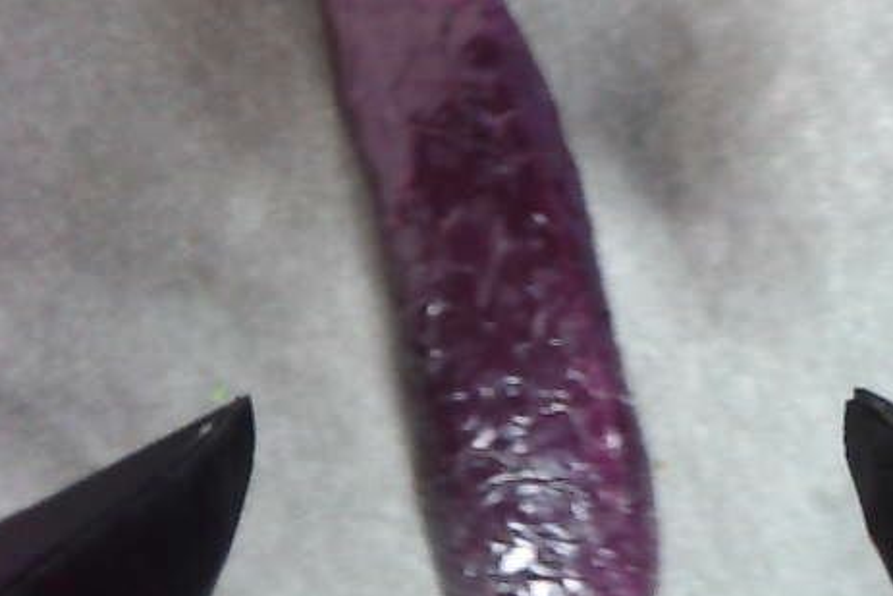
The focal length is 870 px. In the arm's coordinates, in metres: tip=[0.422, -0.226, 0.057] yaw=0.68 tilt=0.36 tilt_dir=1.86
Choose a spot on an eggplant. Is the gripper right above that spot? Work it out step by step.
Eggplant: pixel (500, 344)
Where the gripper would land: (543, 408)
Error right in the picture ≈ -0.007 m
Error up in the picture ≈ 0.011 m
Picture right, in the arm's axes = (cos(yaw), sin(yaw)) = (cos(0.68), sin(0.68)) = (0.778, 0.629)
Picture up, in the arm's axes = (-sin(yaw), cos(yaw)) = (-0.629, 0.778)
Move = error right × picture right + error up × picture up = -0.007 × (0.778, 0.629) + 0.011 × (-0.629, 0.778) = (-0.012, 0.004) m
New position = tip + move = (0.422, -0.226) + (-0.012, 0.004) = (0.410, -0.222) m
Length of the move = √((-0.012)² + 0.004²) = 0.013 m
Lined up (within 0.02 m)? 0.013 < 0.02, so yes
